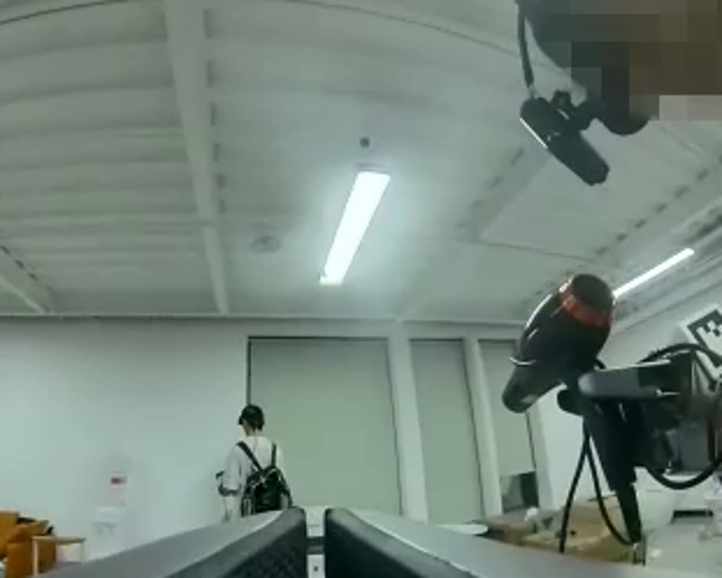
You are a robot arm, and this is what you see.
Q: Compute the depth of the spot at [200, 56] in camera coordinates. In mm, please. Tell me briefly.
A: The spot at [200, 56] has a depth from the camera of 1296 millimetres.
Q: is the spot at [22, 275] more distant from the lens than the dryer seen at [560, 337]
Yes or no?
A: Yes
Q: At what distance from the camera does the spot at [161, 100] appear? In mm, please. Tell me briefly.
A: From the lens, the spot at [161, 100] is about 1466 millimetres away.
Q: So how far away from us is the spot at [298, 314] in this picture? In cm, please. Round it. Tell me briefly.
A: Looking through the camera, the spot at [298, 314] is about 354 centimetres away.
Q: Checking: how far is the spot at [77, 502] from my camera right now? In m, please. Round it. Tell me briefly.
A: The camera sees the spot at [77, 502] at a depth of 2.14 metres.
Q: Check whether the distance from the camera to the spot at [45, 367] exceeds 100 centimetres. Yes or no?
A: Yes
